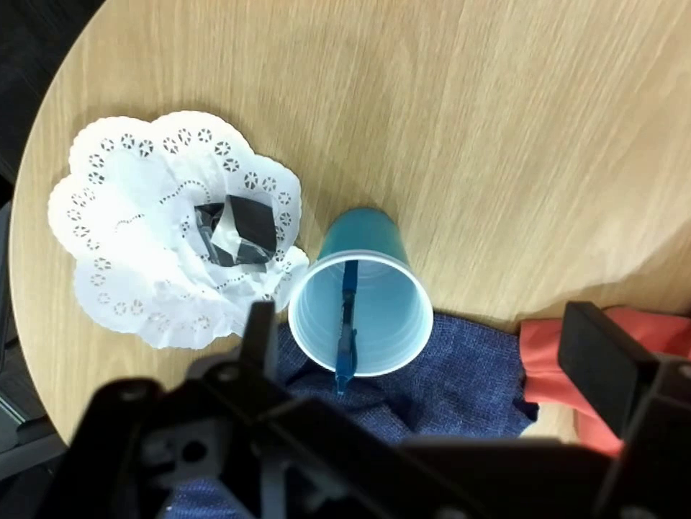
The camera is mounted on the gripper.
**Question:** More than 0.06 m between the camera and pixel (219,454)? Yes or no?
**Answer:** yes

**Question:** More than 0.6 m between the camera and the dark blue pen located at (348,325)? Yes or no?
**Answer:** no

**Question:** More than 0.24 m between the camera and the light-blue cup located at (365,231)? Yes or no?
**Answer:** yes

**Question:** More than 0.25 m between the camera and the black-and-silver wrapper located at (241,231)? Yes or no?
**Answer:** yes

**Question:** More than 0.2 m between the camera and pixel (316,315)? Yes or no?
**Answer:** yes

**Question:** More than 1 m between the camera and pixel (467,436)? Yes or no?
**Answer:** no

